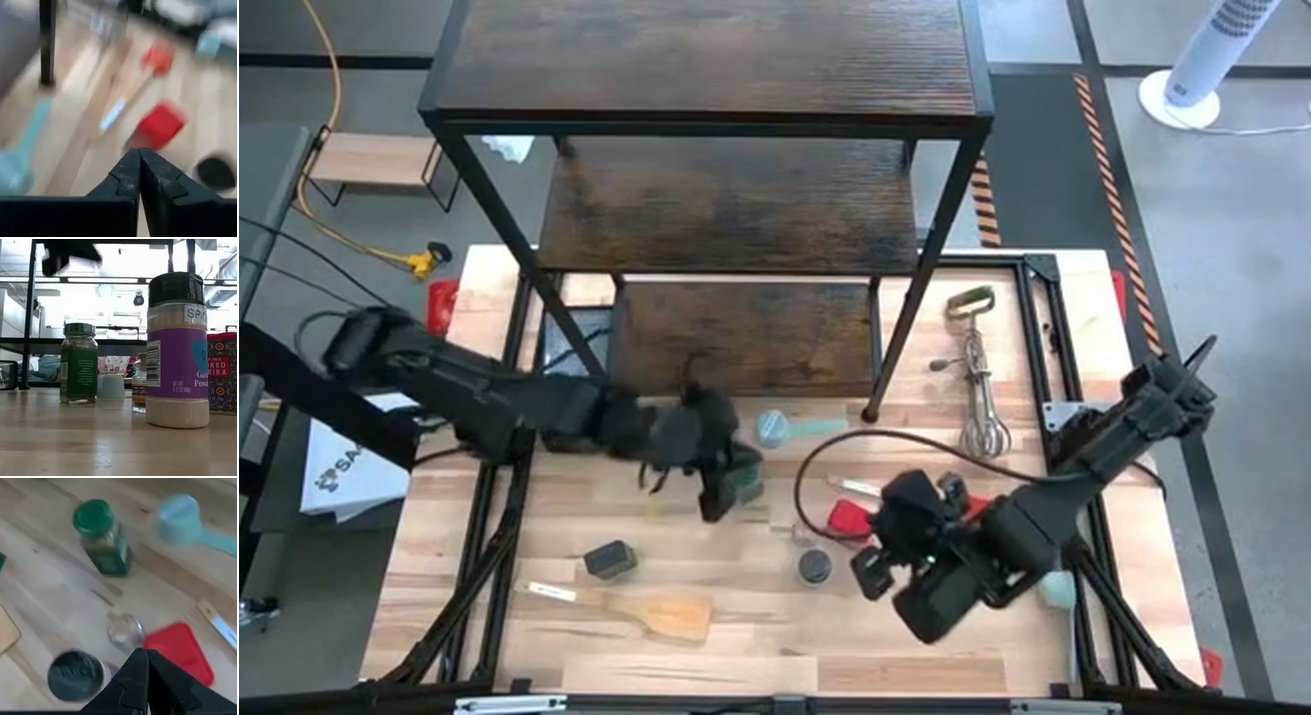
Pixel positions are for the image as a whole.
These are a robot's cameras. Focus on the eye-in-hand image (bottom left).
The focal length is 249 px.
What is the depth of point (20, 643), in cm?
36.3
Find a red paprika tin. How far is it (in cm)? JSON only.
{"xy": [181, 650], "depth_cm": 22.5}
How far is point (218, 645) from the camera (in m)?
0.295
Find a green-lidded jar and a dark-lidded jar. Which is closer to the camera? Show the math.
Green-lidded jar: at (102, 527), depth ≈ 26.7 cm
Dark-lidded jar: at (74, 674), depth ≈ 20.9 cm
Compare the depths: 20.9 < 26.7
Closer: dark-lidded jar
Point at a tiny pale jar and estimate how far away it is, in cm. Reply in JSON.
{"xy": [124, 630], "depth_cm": 26.7}
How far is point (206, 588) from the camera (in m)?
0.321
